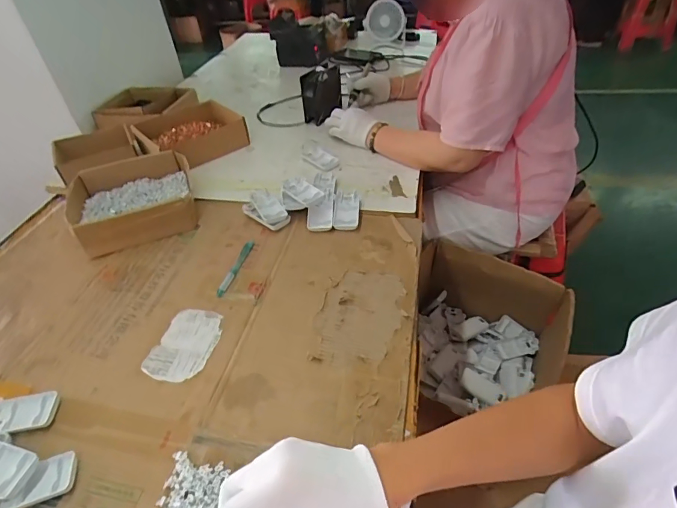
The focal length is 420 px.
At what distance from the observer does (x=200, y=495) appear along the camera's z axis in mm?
423

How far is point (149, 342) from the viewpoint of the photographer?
1.903ft

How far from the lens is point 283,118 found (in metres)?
1.031

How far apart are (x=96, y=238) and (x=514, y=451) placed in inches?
26.10

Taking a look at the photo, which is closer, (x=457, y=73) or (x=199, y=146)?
(x=457, y=73)

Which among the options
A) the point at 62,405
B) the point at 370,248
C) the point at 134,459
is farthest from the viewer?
the point at 370,248

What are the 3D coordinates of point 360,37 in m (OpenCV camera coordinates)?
(0.079, -0.764, 1.474)

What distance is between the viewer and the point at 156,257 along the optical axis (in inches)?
27.70

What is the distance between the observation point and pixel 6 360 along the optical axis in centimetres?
56.4

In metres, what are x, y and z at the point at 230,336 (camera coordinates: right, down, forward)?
(-0.149, 0.114, 0.578)

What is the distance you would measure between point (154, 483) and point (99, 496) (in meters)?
0.055

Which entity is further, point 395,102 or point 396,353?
point 395,102

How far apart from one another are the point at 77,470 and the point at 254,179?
1.889 feet

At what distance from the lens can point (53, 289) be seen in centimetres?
66.6

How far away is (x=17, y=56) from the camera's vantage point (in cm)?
87.0

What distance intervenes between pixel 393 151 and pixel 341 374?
1.621ft

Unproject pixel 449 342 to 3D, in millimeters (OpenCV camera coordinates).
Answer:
(244, 195, 919)

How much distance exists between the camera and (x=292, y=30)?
4.050 ft

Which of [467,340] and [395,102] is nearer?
[467,340]

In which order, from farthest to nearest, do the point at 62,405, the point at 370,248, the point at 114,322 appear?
the point at 370,248
the point at 114,322
the point at 62,405

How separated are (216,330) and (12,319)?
318mm

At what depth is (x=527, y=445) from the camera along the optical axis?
387mm

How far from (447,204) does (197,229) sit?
1.688 ft
